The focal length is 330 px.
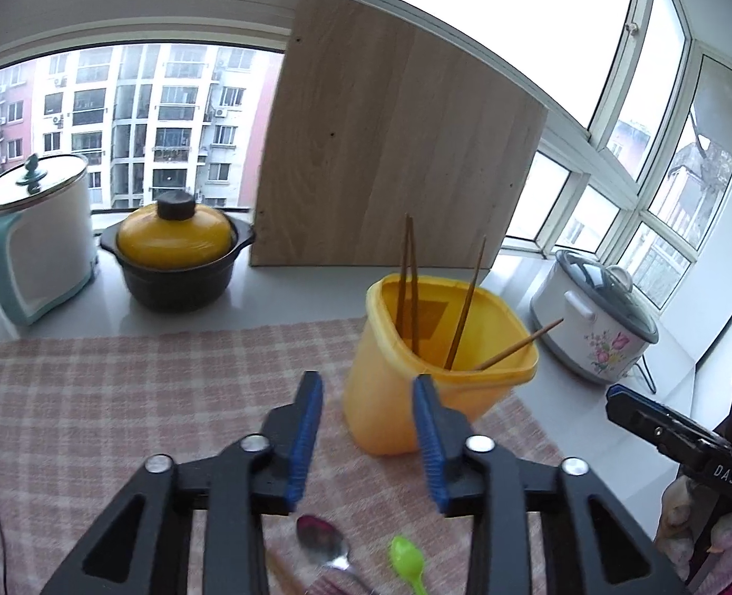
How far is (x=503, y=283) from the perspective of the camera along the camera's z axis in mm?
698

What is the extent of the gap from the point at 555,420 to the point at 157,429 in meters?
0.493

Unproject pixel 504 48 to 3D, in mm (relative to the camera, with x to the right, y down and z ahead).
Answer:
(308, -556, 516)

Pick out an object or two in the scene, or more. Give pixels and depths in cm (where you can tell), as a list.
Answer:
- yellow-lidded black pot (177, 257): 29.8 cm
- yellow plastic tub (407, 389)
- green plastic spoon (411, 568): 18.5 cm
- metal spoon (322, 538): 19.7 cm
- flowered rice cooker (596, 326): 43.1 cm
- wooden board (391, 141): 45.0 cm

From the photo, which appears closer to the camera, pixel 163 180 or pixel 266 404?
pixel 266 404

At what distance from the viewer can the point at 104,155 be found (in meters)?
0.357

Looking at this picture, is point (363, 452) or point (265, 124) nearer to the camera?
point (363, 452)

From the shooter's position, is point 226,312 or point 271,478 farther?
point 226,312

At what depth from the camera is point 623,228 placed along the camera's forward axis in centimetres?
124.5

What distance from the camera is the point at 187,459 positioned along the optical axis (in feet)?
0.721

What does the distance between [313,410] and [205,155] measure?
51.4 centimetres

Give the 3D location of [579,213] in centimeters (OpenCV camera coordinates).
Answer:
(87.0, -34.1, 108.3)

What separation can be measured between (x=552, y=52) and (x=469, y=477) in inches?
37.59

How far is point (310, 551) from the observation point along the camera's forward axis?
0.624 feet

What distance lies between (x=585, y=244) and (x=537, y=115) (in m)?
1.000

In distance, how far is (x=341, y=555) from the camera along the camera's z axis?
19.4 cm

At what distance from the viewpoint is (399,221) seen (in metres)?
0.541

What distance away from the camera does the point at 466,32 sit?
0.467 m
